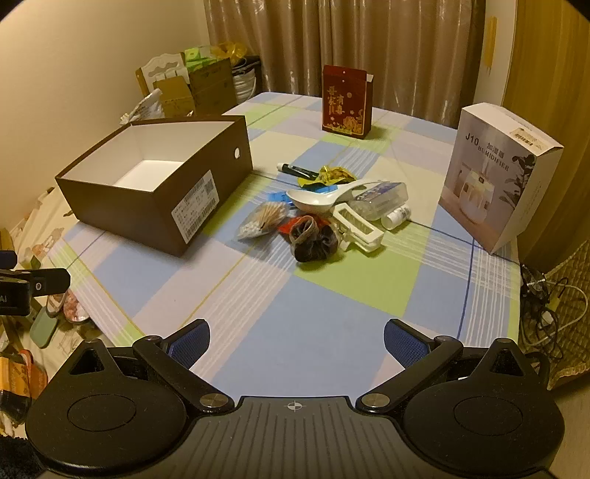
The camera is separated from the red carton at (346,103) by 54.3 centimeters.
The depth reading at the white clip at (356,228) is 37.0 centimeters.
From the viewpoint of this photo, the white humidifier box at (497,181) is 29.1 centimeters away.
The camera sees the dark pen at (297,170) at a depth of 50.4 centimeters.
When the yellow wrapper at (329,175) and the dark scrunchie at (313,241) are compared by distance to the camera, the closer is the dark scrunchie.
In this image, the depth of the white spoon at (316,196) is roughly 41.9 centimeters.
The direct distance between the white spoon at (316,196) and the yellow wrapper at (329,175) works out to 7.7 centimeters.
